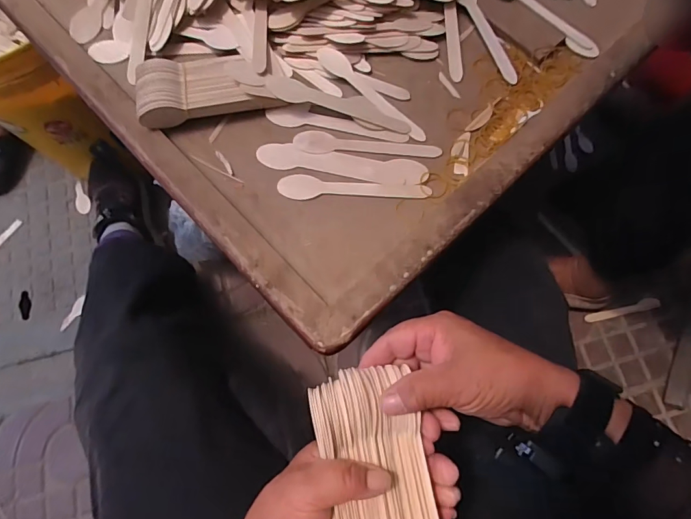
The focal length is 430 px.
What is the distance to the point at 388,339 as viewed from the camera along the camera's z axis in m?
0.316

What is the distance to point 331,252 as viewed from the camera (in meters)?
0.425

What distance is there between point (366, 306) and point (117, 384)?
26.3 centimetres

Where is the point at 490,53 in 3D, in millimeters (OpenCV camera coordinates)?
(168, -239, 501)

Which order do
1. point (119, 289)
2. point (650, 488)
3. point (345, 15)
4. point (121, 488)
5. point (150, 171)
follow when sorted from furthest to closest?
point (119, 289) → point (345, 15) → point (150, 171) → point (121, 488) → point (650, 488)

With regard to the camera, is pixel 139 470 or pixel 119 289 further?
pixel 119 289

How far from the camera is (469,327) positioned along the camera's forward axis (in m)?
0.294

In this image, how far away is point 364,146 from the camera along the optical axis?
46.4cm

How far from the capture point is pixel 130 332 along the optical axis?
0.496 metres

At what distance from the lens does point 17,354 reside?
83.0cm

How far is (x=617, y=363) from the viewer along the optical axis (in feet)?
2.749

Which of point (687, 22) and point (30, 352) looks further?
point (30, 352)

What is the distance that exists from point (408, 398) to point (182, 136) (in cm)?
35.8

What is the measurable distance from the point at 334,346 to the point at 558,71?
40.6cm

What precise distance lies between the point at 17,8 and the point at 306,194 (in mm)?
418

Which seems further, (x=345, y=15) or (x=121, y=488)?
(x=345, y=15)

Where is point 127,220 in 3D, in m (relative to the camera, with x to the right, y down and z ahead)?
(-0.390, -0.069, 0.775)

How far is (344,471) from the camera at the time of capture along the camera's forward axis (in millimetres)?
277

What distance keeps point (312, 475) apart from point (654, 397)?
827 mm

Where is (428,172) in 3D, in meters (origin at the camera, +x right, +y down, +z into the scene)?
(0.086, -0.091, 0.451)

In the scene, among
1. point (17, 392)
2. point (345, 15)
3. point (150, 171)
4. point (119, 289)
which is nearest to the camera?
point (150, 171)

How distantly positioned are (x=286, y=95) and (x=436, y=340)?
0.999ft

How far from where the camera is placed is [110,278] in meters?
0.614
